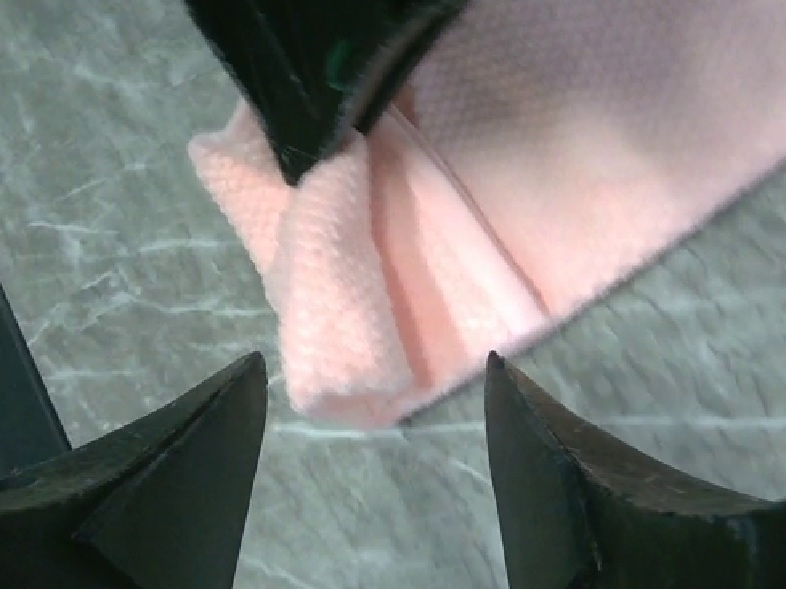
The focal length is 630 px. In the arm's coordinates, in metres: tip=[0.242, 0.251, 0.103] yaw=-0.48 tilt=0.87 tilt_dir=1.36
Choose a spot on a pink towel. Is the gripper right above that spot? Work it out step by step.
Pink towel: pixel (608, 95)
Spot straight below the gripper: (451, 335)
Gap right in the picture ≈ 0.053 m
Gap up in the picture ≈ 0.084 m
Picture right, in the arm's axes = (cos(yaw), sin(yaw)) = (cos(-0.48), sin(-0.48)) = (0.887, -0.462)
Picture up, in the arm's axes = (-sin(yaw), cos(yaw)) = (0.462, 0.887)
Move = gap right × picture right + gap up × picture up = 0.053 × (0.887, -0.462) + 0.084 × (0.462, 0.887) = (0.086, 0.050) m
Target = tip + move = (0.242, 0.251) + (0.086, 0.050) = (0.328, 0.301) m
Length of the move = √(0.086² + 0.050²) = 0.099 m
Lined up (within 0.02 m)? 0.099 ≥ 0.02, so no
